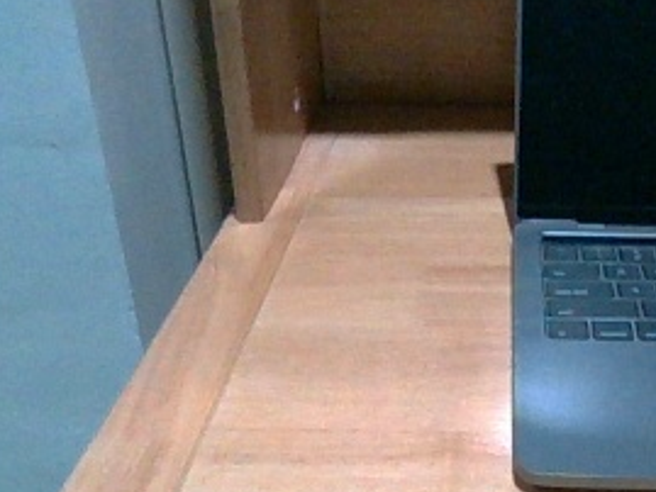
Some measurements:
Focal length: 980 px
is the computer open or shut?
it's open.
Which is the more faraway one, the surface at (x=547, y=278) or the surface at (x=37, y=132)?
the surface at (x=37, y=132)
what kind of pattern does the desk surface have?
a light wood grain
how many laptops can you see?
there is one laptop.
